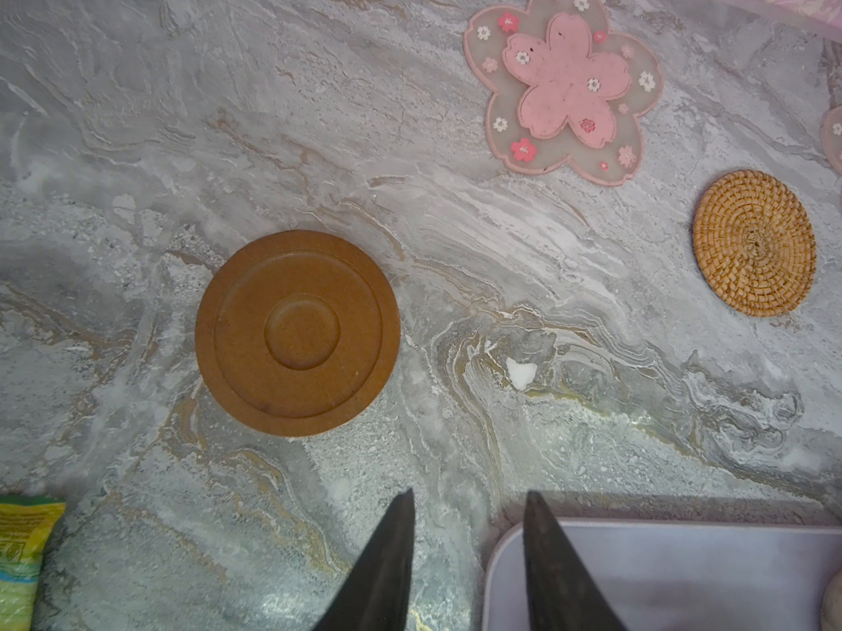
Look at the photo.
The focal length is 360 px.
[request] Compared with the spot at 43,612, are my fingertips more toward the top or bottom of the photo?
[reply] Top.
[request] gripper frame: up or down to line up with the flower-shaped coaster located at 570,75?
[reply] Up.
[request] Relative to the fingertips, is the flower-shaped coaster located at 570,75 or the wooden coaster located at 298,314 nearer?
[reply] The wooden coaster.
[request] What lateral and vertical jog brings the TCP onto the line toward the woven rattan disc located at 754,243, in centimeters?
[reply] 21.8 centimeters to the right, then 0.6 centimeters up.
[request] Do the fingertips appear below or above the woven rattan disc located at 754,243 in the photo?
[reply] Below.
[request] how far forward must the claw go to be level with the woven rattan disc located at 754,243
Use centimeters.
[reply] Approximately 20.2 centimeters.
